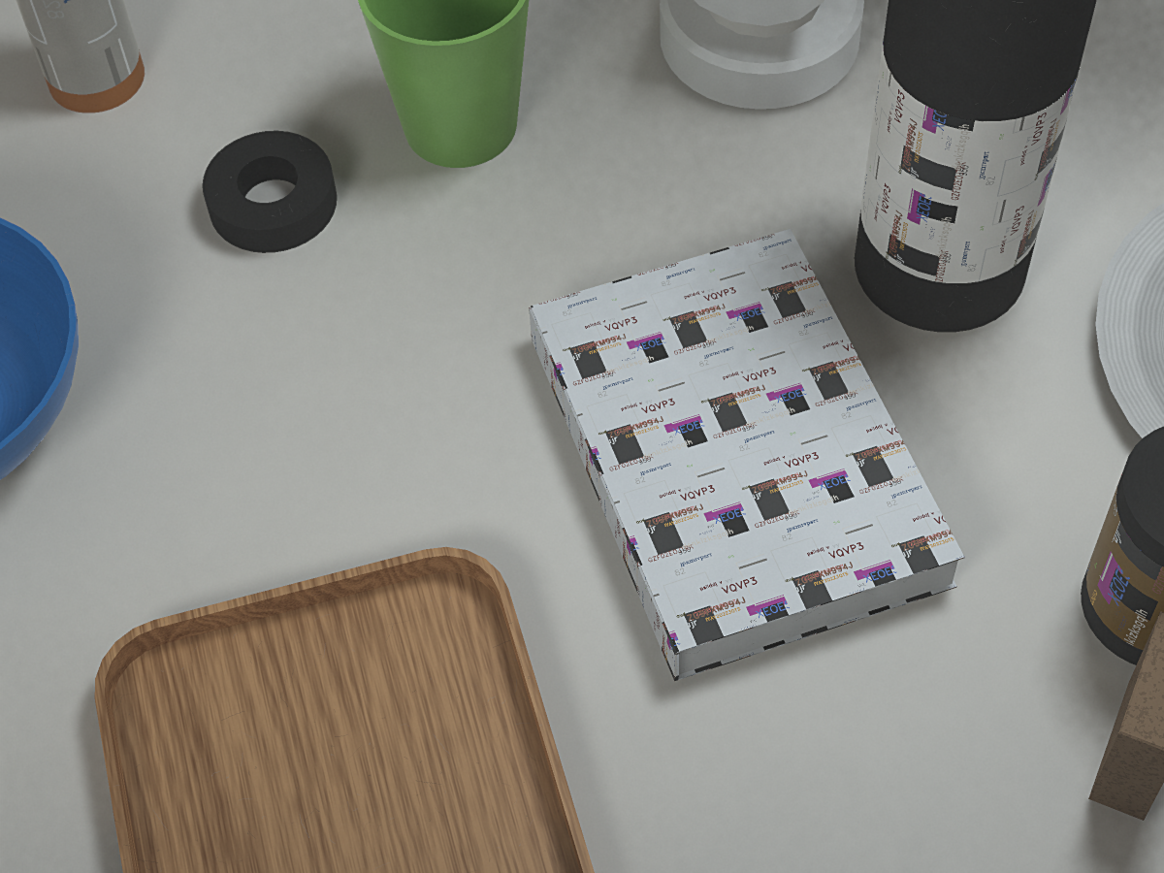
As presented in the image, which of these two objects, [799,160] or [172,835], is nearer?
[172,835]

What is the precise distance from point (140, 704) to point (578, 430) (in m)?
0.24

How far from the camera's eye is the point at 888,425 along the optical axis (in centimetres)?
93.0

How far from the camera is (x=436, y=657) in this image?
89.9 centimetres

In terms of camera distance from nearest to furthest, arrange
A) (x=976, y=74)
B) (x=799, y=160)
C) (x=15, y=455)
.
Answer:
(x=976, y=74) → (x=15, y=455) → (x=799, y=160)

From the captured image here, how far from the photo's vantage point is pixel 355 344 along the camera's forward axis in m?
1.00

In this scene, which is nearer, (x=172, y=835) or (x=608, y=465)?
(x=172, y=835)

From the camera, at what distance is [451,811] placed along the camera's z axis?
85.7 cm

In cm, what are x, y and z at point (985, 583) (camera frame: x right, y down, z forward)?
(18.6, 6.8, 91.4)

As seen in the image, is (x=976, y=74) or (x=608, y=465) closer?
(x=976, y=74)

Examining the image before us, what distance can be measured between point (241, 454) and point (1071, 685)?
16.02 inches

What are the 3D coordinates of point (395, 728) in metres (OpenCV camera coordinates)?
(-0.083, 0.130, 0.880)

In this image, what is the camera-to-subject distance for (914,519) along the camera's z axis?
90.2 cm

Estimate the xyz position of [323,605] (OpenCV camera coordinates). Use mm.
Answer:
(-120, 78, 915)

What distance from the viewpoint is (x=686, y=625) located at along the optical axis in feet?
2.87

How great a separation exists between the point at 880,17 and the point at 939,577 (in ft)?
1.21

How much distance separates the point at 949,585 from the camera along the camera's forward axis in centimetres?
91.3

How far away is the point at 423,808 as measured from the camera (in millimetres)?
858

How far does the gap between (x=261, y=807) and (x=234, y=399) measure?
0.725 ft

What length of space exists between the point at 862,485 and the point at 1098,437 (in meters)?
0.13

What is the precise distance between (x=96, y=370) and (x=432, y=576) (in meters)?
0.21

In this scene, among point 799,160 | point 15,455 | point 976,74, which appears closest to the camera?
point 976,74

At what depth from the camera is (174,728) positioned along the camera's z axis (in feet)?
2.90
